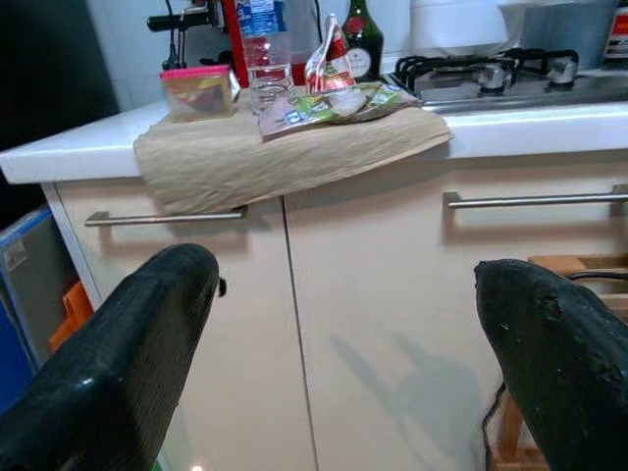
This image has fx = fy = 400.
Input: Which one is farther, camera-wise: the spot at column 276, row 396 or the beige cloth seen at column 276, row 153?
Output: The farther one is the spot at column 276, row 396.
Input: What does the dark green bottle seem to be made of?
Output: Glass
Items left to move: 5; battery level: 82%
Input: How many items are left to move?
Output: There are 5 items left to move.
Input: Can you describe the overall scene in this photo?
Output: This looks like a kitchen, seen from low down in front of pale cabinets with a white countertop. On the counter are a stove, bottles, a small container with a pinkish-red lid and some packets lying on a beige cloth that hangs over the edge. Two dark gripper fingers reach in from the lower left and right.
Input: Is it the dark green bottle seen at column 362, row 40 or the spot at column 235, row 181 that's farther from the camera?
Output: The dark green bottle seen at column 362, row 40 is deeper.
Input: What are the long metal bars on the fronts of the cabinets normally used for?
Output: They are handles for pulling the cabinets open.
